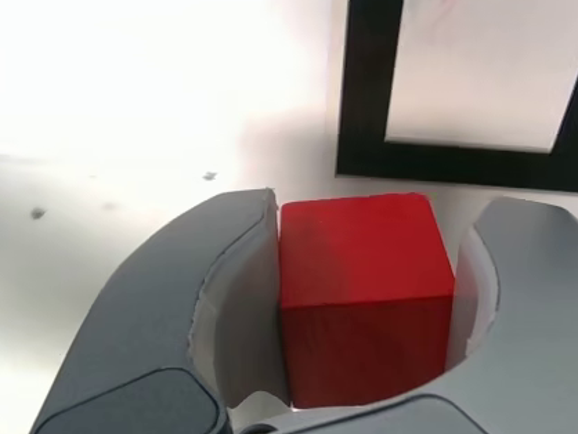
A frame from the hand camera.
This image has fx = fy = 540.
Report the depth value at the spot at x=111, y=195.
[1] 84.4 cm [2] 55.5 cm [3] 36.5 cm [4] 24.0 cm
4
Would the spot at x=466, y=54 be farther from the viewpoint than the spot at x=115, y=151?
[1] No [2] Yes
1
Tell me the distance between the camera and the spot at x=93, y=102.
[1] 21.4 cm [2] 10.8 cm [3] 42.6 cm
1
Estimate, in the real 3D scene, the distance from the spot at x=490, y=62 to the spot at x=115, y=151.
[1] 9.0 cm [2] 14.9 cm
2
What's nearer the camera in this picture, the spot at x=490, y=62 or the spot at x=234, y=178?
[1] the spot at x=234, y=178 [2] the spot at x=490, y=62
2
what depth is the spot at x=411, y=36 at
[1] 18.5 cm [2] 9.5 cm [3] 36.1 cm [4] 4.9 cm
1
